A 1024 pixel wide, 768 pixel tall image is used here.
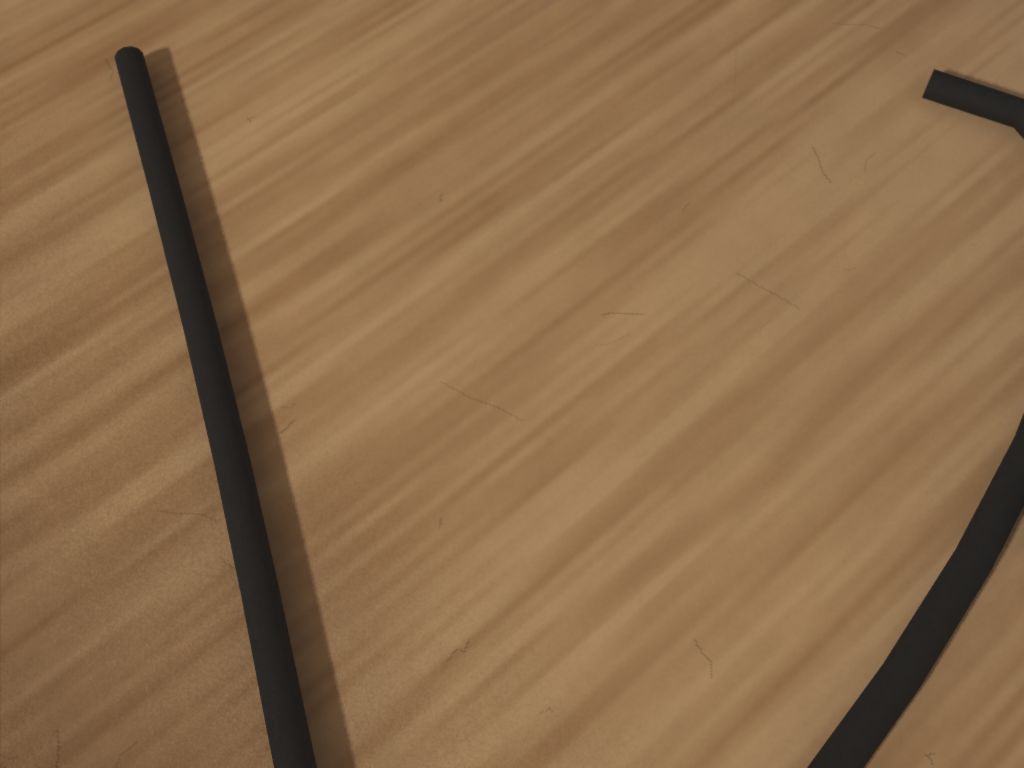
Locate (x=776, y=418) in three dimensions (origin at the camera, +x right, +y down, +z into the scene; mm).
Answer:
(50, 7, 215)

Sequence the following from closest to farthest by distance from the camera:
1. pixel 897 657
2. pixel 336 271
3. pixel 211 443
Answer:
pixel 897 657 → pixel 211 443 → pixel 336 271

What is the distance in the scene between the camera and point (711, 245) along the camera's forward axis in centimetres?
23.7

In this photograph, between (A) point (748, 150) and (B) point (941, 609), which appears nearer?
(B) point (941, 609)

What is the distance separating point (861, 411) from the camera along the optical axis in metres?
0.216

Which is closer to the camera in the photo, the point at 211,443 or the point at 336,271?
the point at 211,443

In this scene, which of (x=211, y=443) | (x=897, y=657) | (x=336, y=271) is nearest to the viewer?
(x=897, y=657)

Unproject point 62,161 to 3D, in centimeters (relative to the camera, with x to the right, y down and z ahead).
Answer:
(-9.9, -4.9, 25.1)

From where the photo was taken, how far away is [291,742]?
0.179 m

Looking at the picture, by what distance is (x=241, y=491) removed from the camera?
20.1cm

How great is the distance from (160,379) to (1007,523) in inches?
6.20

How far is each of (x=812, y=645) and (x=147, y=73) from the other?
18.7 cm

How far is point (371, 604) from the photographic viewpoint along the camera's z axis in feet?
0.647

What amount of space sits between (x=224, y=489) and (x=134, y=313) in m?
0.049

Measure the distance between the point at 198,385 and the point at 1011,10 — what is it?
207mm

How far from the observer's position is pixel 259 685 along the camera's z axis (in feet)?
0.607

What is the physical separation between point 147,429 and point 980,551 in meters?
0.151

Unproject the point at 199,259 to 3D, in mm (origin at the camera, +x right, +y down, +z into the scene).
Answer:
(-63, -25, 231)

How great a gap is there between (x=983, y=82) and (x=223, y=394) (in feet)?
0.597

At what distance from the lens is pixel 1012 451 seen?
0.673ft

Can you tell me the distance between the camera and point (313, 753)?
0.180 m

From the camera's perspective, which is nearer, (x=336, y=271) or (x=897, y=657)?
(x=897, y=657)

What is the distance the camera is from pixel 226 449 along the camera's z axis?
0.206 meters
